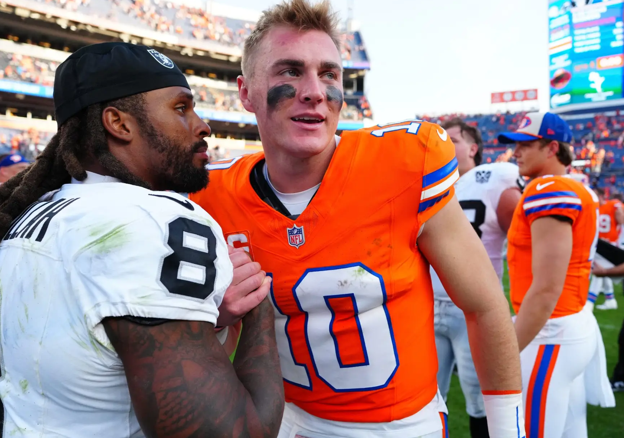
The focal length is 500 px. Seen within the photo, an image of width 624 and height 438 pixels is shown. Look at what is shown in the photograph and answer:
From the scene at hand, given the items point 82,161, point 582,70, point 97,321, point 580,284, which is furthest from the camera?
point 582,70

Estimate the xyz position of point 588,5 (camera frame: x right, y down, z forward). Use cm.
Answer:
(1584, -1224, 2868)

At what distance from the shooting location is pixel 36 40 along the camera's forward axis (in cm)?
2541

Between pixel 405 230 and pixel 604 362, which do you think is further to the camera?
pixel 604 362

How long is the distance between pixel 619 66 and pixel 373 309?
32187mm

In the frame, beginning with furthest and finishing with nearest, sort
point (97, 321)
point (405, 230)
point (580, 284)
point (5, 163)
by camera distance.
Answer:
1. point (5, 163)
2. point (580, 284)
3. point (405, 230)
4. point (97, 321)

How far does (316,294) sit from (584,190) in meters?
1.89

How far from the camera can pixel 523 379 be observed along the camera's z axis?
258 centimetres

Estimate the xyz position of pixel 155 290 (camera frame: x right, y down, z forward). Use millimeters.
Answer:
(-294, 135, 940)

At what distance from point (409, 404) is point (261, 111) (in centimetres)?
111

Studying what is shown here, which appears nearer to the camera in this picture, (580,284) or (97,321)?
(97,321)

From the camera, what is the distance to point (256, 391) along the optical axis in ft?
3.57

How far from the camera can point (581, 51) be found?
28607 millimetres

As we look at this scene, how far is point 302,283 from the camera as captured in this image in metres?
1.56

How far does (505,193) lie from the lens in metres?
3.46

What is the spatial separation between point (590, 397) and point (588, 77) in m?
30.5

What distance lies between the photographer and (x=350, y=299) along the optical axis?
5.09 ft

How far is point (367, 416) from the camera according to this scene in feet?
5.21

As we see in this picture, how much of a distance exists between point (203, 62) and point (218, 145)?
691cm

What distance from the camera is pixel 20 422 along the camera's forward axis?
1054 mm

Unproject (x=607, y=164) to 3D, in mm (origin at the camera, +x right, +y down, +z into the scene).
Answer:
(17302, -3204, 29321)

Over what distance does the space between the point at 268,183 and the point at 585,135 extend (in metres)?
34.7

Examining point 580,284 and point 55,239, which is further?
point 580,284
